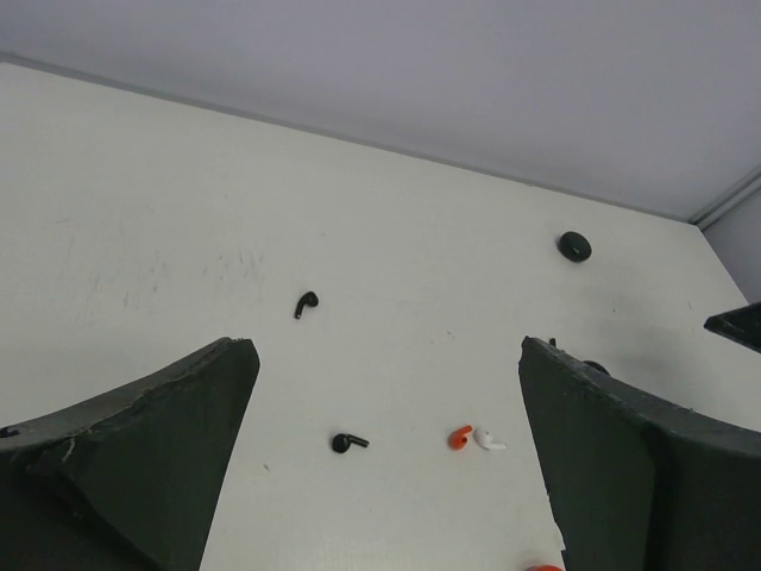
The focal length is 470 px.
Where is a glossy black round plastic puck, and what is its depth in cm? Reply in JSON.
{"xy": [574, 246], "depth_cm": 65.9}
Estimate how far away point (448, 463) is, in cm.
41.8
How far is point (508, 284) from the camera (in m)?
0.585
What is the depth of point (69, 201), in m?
0.427
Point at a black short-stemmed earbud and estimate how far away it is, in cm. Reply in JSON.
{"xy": [341, 440], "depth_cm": 38.8}
